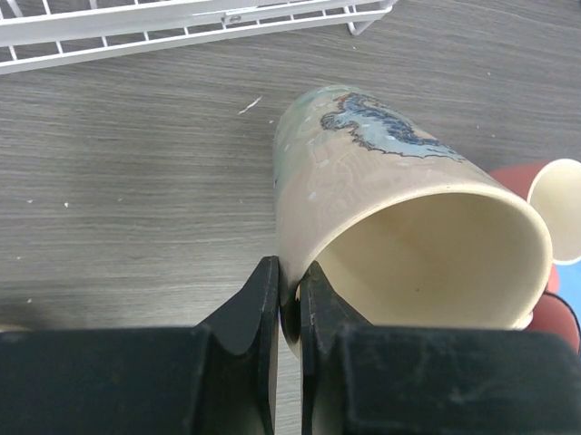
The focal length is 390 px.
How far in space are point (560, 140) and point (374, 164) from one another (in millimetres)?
417

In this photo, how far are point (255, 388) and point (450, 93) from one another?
0.390 m

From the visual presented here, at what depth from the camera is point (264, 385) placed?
78 mm

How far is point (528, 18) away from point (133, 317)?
49.0 cm

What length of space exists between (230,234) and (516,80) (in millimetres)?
343

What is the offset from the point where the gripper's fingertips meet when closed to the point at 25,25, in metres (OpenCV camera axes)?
(-0.124, -0.110, 0.037)

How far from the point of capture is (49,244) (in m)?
0.283

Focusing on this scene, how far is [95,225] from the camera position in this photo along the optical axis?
0.292 meters

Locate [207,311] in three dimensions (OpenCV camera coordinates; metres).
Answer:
(-0.067, 0.076, 0.318)

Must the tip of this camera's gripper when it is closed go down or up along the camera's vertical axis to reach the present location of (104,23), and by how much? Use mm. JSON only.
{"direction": "up", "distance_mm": 122}

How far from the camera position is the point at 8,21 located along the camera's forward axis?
18.0cm

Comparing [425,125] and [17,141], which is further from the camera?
[425,125]

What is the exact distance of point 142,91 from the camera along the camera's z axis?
11.80 inches

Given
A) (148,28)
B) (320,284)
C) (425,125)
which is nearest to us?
(320,284)

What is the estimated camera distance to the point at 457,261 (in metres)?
0.164

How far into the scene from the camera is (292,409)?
341 mm

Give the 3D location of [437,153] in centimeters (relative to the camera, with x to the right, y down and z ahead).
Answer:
(5.0, -2.2, 13.2)

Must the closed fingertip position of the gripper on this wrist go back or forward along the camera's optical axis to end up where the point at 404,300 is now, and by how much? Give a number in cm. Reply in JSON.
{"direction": "forward", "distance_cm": 2.4}

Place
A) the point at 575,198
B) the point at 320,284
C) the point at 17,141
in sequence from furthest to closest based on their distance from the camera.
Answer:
the point at 575,198 → the point at 17,141 → the point at 320,284

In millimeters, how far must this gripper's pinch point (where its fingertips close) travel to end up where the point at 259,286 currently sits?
42

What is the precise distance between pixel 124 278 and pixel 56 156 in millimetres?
102

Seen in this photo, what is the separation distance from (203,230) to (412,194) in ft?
0.764

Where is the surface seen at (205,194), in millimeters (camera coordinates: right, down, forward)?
(-68, -19, 316)

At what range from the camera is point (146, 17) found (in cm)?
20.9

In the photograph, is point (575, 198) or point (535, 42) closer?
point (575, 198)

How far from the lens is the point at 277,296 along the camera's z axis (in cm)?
10.9
